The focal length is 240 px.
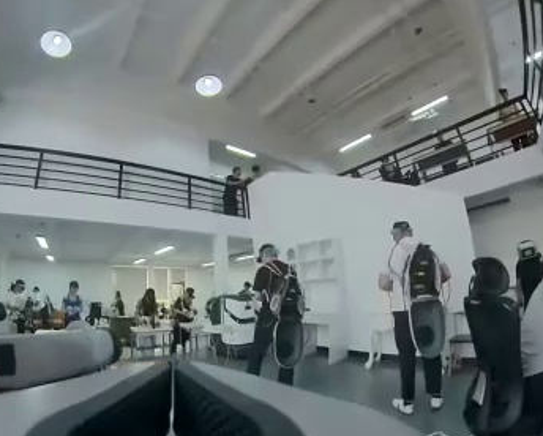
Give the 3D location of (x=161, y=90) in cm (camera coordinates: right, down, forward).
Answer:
(-233.8, -308.2, 492.3)

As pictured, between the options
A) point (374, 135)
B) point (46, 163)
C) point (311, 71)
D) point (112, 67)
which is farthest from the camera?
point (374, 135)

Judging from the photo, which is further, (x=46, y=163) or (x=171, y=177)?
(x=171, y=177)

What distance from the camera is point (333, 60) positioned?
5421 millimetres

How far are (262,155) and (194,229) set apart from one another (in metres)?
3.358

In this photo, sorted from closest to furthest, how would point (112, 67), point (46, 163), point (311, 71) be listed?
1. point (46, 163)
2. point (112, 67)
3. point (311, 71)

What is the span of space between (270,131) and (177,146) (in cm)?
322.3

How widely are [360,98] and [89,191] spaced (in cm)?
728.3

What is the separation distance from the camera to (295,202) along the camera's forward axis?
15.645ft

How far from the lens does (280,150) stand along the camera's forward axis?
24.023 feet

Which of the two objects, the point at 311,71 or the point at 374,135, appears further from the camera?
the point at 374,135

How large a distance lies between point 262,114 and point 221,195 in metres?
2.934

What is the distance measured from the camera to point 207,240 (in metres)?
5.194

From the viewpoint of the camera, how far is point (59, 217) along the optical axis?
8.747 ft

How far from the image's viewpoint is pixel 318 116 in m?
7.340

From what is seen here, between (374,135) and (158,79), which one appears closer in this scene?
(158,79)

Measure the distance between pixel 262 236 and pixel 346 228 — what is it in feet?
5.946

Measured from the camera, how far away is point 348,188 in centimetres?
412.7

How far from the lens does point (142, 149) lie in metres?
4.258

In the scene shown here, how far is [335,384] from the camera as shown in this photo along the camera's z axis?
2.466m

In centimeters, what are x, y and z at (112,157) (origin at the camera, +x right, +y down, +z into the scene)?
(-285.2, -124.1, 375.3)

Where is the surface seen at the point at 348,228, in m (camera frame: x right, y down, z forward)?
(1.226, 0.151, 4.024)

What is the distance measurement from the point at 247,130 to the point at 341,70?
2.858 meters
